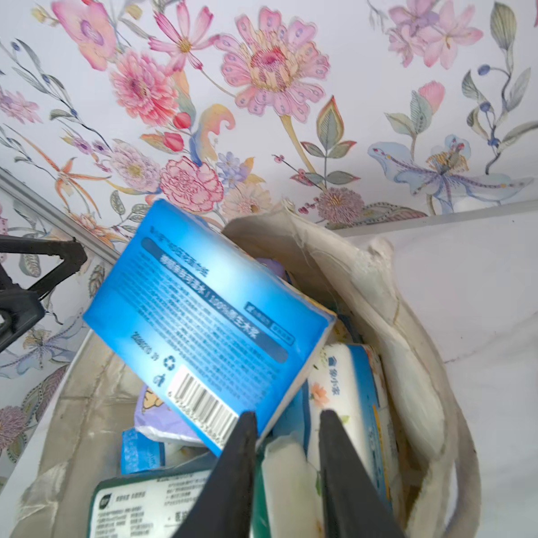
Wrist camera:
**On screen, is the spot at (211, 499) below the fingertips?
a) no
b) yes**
b

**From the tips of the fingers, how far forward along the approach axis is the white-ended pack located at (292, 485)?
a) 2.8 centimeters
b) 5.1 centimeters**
a

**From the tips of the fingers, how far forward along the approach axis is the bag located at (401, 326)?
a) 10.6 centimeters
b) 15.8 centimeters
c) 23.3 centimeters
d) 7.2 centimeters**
d

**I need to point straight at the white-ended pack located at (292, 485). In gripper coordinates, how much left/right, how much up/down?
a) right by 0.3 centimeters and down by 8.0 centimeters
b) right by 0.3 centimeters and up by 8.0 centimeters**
a

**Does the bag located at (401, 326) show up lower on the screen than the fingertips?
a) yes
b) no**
b

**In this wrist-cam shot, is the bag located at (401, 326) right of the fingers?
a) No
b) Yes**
b

